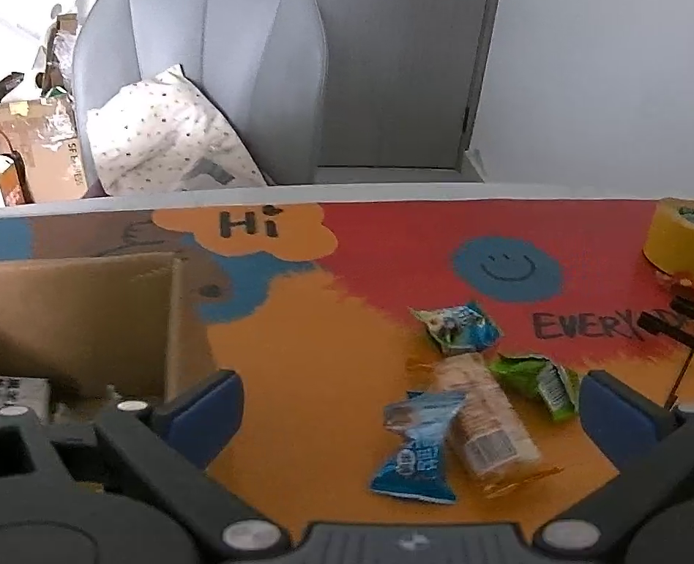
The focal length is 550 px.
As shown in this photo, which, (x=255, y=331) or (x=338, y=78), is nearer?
(x=255, y=331)

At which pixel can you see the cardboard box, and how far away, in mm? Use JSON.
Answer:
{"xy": [45, 313], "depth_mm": 256}

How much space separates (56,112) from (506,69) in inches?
59.53

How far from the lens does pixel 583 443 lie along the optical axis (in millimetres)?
304

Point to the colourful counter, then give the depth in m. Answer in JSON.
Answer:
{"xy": [309, 459], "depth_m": 0.293}

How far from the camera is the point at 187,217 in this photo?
1.553 feet

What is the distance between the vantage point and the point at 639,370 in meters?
0.35

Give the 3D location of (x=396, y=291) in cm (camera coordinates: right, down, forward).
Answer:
(3.7, 0.8, 41.2)

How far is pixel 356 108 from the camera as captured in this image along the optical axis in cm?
198.2

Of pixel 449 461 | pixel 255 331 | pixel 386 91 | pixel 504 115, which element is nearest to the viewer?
pixel 449 461

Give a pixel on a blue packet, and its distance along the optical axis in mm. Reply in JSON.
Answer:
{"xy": [419, 455], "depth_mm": 269}

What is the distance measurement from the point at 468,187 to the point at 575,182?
951 millimetres

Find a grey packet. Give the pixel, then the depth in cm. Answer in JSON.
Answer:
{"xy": [9, 395], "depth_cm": 25.3}

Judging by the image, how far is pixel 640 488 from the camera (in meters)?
0.07

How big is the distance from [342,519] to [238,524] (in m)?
0.22

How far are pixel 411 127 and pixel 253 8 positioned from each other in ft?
4.03

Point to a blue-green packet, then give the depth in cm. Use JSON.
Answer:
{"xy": [459, 327], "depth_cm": 34.7}

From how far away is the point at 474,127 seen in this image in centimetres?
206.4

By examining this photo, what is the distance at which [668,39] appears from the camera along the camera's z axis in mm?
911

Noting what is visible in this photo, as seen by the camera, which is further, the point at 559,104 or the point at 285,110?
the point at 559,104

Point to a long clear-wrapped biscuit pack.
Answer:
(488,426)

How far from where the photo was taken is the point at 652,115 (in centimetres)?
100.3

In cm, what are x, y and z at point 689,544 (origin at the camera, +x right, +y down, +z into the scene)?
(4.0, 3.3, 5.1)
